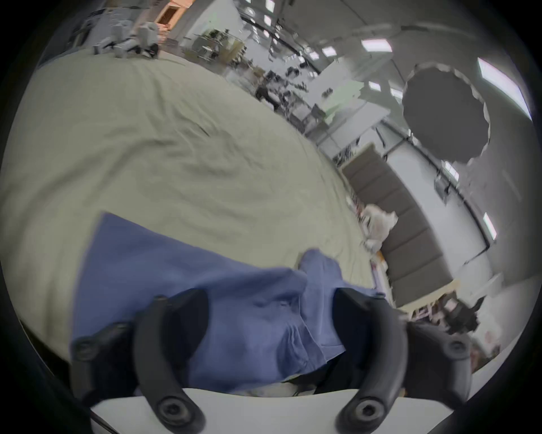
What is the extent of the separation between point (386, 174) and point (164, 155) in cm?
120.8

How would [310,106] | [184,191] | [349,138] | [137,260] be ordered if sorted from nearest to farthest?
[137,260], [184,191], [349,138], [310,106]

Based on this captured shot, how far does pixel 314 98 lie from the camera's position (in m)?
4.571

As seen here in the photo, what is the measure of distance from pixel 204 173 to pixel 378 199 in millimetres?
1064

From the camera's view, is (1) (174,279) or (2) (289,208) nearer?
(1) (174,279)

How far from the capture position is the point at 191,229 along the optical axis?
6.44 inches

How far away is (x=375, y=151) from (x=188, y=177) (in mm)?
1338

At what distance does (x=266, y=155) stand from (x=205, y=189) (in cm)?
24.3

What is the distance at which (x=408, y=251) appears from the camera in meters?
0.654

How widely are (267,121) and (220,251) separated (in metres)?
0.637

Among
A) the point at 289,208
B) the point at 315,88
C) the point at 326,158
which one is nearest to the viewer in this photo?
the point at 289,208

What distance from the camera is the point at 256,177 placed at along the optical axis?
306 mm

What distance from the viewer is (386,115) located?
192.8 centimetres

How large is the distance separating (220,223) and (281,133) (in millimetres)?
605

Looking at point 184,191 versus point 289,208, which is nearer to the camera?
point 184,191

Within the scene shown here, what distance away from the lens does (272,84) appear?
3.034m

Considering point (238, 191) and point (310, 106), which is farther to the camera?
point (310, 106)

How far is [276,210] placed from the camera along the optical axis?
293 mm

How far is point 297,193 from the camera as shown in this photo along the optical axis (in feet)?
1.303

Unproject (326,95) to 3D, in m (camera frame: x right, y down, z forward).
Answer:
(1.975, -4.376, 4.452)

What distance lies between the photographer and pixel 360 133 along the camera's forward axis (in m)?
2.313

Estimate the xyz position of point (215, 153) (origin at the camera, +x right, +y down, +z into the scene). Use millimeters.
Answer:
(-99, -112, 257)

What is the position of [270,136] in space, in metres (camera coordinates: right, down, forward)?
(-0.005, -0.278, 0.509)
